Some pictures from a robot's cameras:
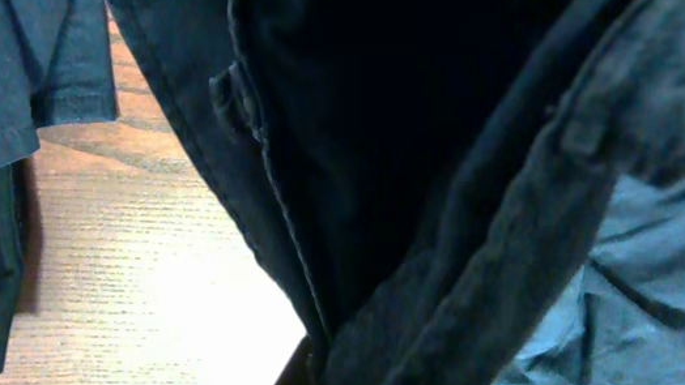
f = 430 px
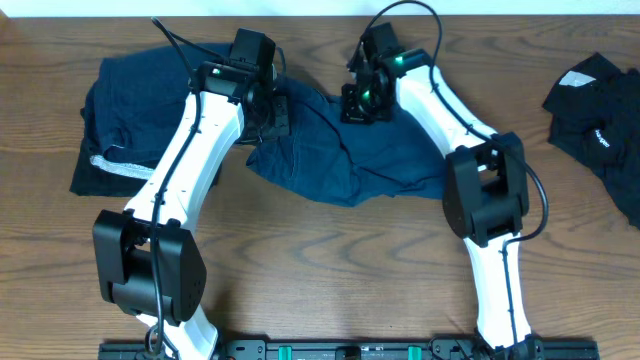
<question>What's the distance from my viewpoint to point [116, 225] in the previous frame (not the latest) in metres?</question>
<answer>approximately 0.211 m</answer>
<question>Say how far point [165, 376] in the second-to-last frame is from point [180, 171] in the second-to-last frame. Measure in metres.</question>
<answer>approximately 0.116 m</answer>
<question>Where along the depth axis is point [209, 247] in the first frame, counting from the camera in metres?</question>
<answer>approximately 0.221 m</answer>
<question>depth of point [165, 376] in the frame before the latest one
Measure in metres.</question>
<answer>approximately 0.230 m</answer>
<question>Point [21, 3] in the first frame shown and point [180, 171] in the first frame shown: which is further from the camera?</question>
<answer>point [180, 171] in the first frame shown</answer>
